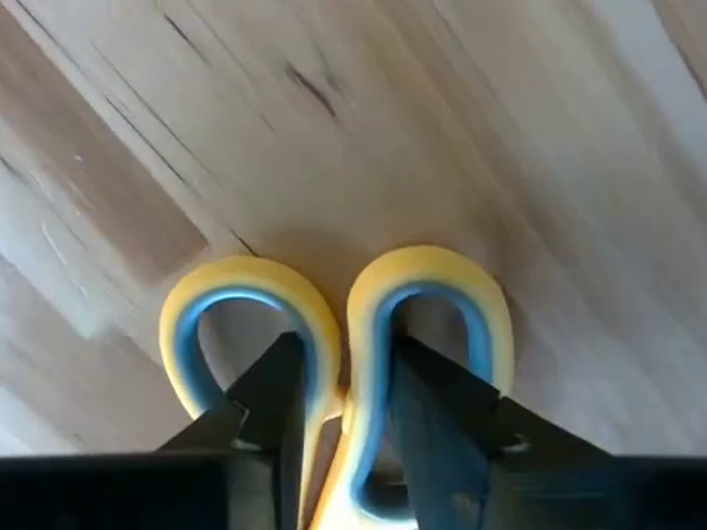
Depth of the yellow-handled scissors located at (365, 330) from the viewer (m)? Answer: approx. 0.100 m
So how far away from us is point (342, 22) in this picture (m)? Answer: approx. 0.090 m
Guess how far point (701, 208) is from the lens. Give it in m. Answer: approx. 0.095 m
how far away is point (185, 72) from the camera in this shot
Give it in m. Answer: approx. 0.096 m
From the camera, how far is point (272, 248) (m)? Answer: approx. 0.106 m
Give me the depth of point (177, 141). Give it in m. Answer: approx. 0.100 m
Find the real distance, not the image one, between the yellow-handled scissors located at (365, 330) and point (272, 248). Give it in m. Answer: approx. 0.027 m
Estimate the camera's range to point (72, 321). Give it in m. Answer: approx. 0.118 m
